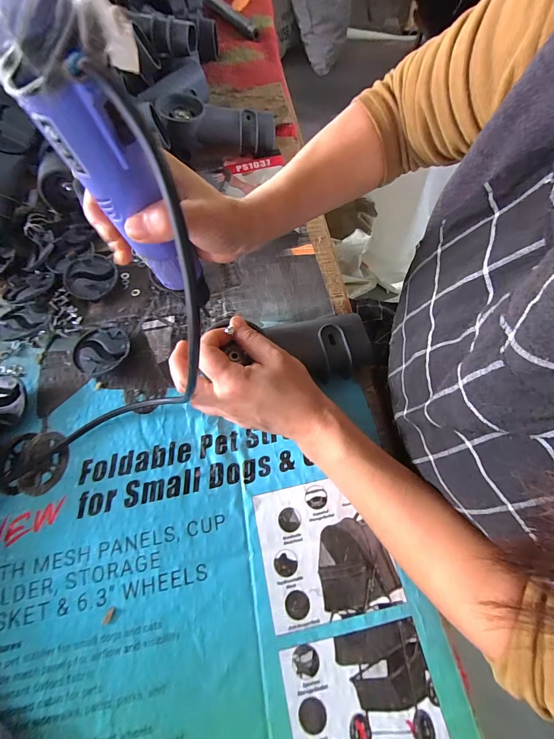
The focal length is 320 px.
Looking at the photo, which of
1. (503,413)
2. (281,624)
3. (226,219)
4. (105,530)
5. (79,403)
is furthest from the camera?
(79,403)

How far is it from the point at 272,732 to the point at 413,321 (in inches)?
12.15

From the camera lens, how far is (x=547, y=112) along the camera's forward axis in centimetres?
14.5

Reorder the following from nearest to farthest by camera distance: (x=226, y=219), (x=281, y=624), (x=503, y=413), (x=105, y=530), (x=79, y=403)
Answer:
(x=503, y=413) → (x=226, y=219) → (x=281, y=624) → (x=105, y=530) → (x=79, y=403)

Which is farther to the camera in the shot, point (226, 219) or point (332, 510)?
point (332, 510)

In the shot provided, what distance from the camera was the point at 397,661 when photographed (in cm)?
24.2

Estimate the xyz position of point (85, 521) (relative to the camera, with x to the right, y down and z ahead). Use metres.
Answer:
(-0.166, 0.131, 0.280)

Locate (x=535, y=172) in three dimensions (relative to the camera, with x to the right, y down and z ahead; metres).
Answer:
(0.132, -0.101, 0.157)

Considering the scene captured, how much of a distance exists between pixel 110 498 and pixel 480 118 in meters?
0.409

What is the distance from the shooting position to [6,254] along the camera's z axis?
379 mm

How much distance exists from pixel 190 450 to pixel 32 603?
16.3 centimetres

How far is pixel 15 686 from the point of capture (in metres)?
0.243

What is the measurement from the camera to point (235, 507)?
0.940 ft

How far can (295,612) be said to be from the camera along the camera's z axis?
255 mm

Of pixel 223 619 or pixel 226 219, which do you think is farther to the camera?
pixel 223 619

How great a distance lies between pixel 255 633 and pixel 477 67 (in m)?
0.422

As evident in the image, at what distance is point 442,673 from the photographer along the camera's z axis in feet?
0.785

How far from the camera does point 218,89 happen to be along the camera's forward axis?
0.524 meters

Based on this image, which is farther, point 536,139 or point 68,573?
point 68,573

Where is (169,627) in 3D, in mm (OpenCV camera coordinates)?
(-83, 197, 252)

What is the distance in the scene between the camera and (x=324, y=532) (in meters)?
0.275

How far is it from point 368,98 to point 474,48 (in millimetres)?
87

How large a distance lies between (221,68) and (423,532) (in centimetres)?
77.4
